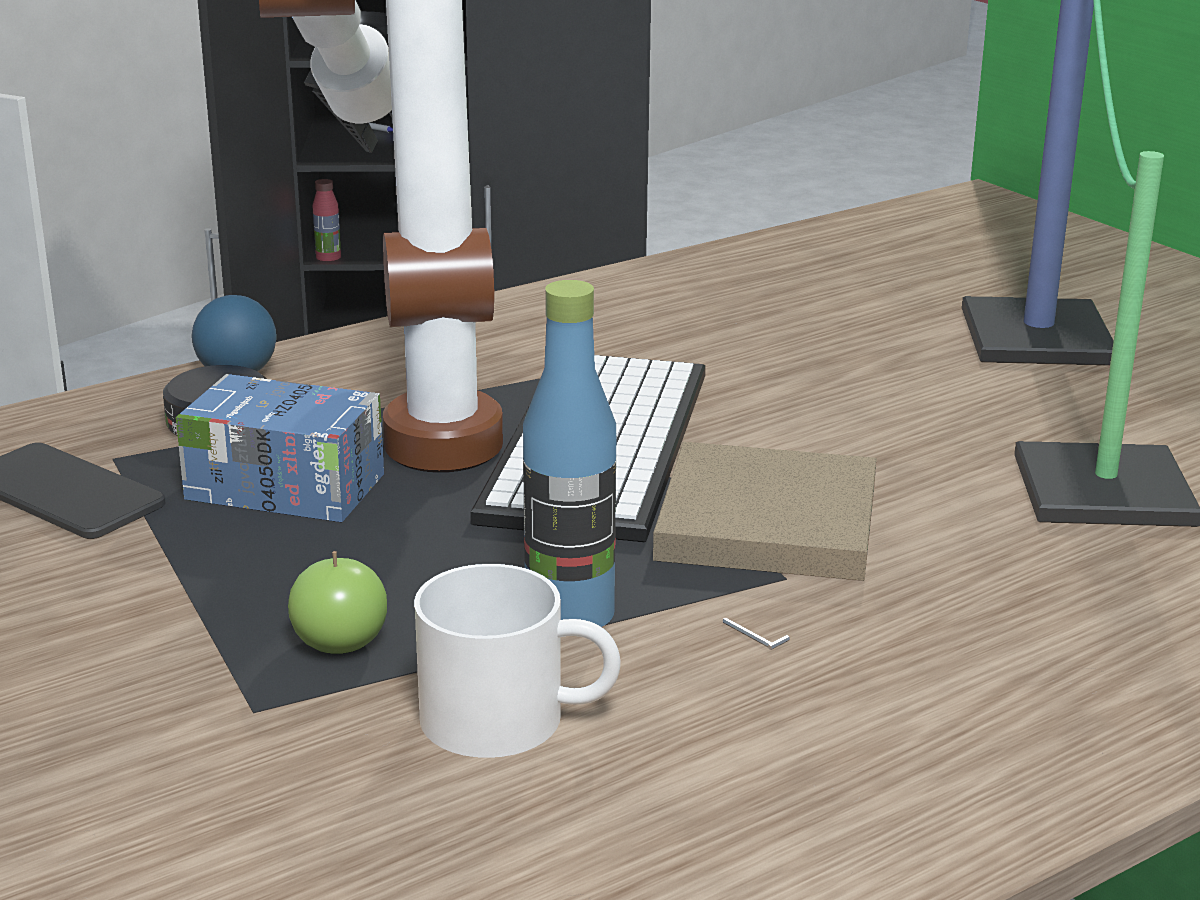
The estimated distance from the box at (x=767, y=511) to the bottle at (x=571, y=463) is 0.21 m.
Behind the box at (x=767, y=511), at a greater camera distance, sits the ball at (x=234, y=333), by 0.22 m.
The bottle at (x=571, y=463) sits 1.15 m from the camera.
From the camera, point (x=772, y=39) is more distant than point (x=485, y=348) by 3.65 m.
